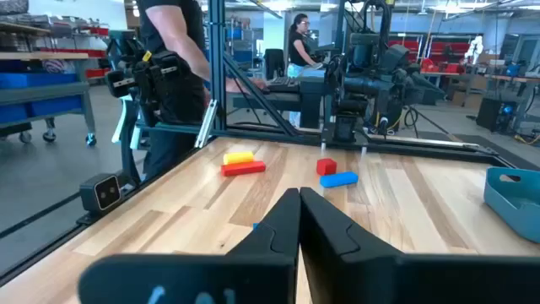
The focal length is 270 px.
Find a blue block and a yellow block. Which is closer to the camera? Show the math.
Blue block: at (338, 180), depth ~ 53.4 cm
Yellow block: at (237, 157), depth ~ 59.3 cm
Comparison: 53.4 < 59.3
Answer: blue block
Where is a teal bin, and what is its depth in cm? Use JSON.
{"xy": [512, 184], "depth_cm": 50.2}
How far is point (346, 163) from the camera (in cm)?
65.5
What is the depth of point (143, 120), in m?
0.872
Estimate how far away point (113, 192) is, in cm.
43.0
